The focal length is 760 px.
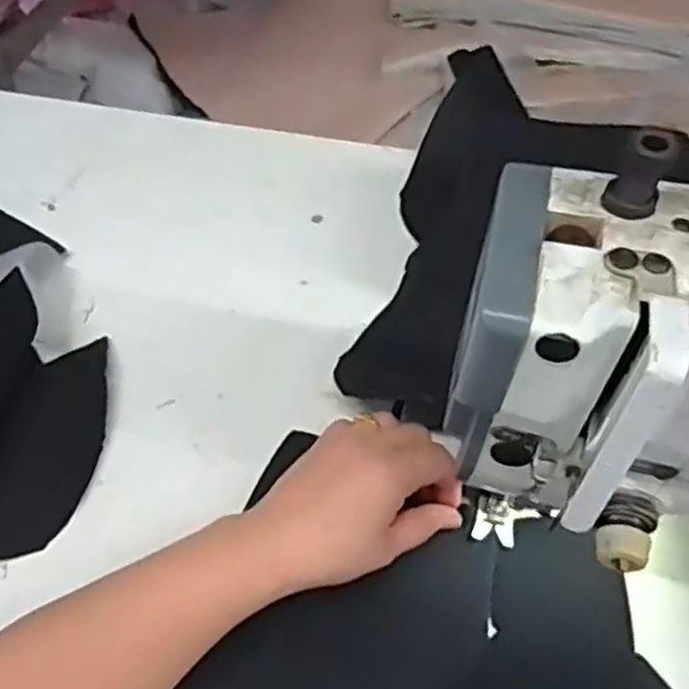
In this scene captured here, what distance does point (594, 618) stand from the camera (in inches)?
16.51

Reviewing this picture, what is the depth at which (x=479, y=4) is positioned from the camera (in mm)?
1448

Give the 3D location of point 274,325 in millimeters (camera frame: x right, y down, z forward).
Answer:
(-52, -14, 539)

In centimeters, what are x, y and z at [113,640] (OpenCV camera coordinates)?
(-10.6, 13.6, 33.4)

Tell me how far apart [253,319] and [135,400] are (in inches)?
4.16

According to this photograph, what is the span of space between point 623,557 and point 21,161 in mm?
570

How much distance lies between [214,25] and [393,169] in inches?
52.09

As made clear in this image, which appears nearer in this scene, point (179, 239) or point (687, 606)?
point (687, 606)

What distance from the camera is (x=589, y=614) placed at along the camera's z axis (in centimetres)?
42.1

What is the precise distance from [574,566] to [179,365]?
0.892ft

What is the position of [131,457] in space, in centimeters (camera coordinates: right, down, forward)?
(-13.6, 7.2, 46.6)

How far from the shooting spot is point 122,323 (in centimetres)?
53.4

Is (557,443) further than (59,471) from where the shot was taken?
No

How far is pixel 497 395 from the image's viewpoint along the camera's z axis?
286 millimetres

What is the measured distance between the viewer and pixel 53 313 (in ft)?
1.721

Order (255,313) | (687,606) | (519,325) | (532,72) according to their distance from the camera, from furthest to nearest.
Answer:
(532,72) > (255,313) > (687,606) > (519,325)

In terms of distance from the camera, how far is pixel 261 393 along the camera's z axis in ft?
1.642

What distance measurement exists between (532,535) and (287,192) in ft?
1.088

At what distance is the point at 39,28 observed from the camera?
1060 mm

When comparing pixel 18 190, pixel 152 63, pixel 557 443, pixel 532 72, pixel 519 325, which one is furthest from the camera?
pixel 152 63

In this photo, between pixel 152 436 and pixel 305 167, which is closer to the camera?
pixel 152 436

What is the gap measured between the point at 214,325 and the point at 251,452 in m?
0.108

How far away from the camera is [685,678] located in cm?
40.8
